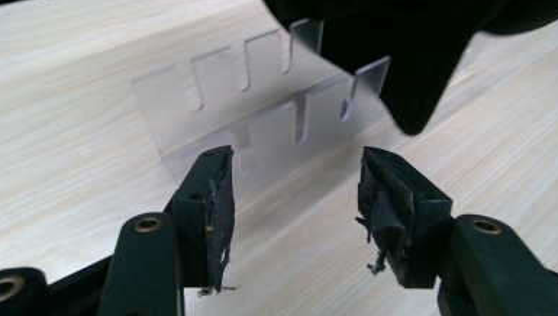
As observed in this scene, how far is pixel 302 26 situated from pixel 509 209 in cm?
19.4

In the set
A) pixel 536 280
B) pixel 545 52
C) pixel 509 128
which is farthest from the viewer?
pixel 545 52

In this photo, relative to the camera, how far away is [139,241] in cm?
6.4

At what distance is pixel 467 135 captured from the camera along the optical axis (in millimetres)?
264

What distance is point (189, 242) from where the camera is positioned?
0.075m

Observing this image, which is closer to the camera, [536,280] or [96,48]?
[536,280]

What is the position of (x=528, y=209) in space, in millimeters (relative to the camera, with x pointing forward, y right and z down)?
(222, 173, 36)

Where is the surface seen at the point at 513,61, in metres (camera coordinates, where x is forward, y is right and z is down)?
(0.333, 0.246, -0.101)

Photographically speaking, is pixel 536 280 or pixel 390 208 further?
pixel 390 208

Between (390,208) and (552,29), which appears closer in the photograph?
(390,208)

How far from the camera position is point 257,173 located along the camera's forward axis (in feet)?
0.659

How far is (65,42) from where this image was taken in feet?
1.043

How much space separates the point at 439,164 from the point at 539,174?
0.244ft

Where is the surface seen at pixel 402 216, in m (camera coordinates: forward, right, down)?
(0.081, 0.032, 0.015)

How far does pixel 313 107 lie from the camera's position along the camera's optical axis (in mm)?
186

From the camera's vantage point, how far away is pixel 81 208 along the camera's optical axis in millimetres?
205

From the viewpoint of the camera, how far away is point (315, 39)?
24.4 centimetres

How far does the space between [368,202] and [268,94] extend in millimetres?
171

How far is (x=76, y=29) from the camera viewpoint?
334 mm

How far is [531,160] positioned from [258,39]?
0.230 metres

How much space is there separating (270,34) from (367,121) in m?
0.101

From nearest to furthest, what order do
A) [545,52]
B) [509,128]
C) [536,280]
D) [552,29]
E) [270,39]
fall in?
[536,280], [270,39], [509,128], [545,52], [552,29]

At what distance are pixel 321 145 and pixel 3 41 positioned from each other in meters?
0.344
